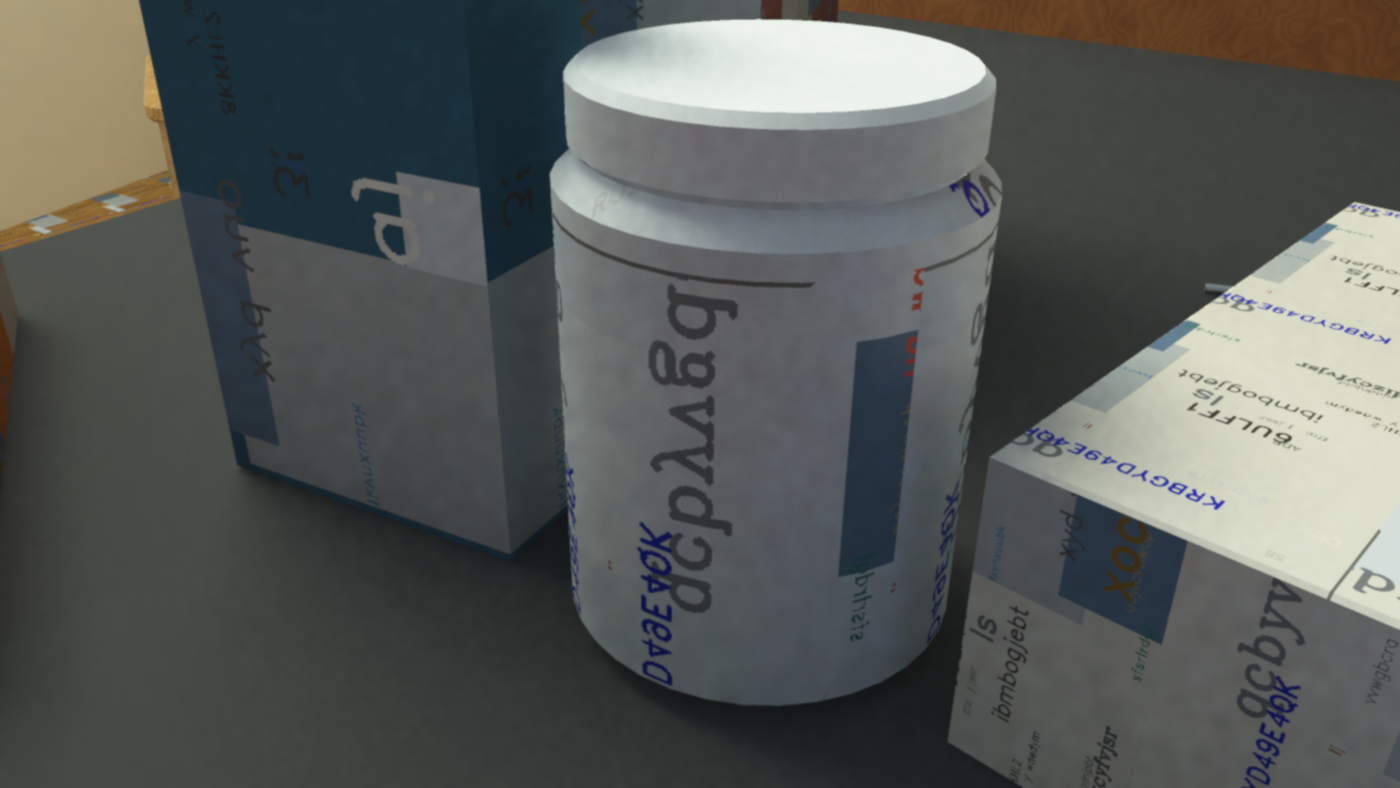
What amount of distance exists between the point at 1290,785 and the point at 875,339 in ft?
0.292

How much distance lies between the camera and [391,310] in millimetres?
249

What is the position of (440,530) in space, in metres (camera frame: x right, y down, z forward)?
(-0.061, 0.032, 0.273)

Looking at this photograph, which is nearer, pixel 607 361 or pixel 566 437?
pixel 607 361

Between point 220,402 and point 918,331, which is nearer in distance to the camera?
point 918,331

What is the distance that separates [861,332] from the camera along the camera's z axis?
18.4 cm

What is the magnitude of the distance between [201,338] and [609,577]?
21.0 centimetres

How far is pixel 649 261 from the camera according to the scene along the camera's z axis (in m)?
0.183

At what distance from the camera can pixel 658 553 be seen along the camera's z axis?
0.209 metres

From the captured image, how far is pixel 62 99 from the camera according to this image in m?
2.662

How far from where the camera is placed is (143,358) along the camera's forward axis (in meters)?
0.356

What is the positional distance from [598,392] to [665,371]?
1.8 cm

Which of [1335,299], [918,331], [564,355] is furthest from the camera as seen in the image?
[1335,299]

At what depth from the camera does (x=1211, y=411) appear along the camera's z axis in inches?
7.89

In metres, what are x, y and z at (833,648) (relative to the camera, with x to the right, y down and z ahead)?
(0.024, 0.047, 0.214)

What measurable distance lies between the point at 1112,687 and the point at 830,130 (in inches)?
3.88

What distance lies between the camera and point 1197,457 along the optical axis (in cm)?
18.7

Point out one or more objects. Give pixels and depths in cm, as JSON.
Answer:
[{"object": "jar", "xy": [770, 346], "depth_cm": 18.3}]
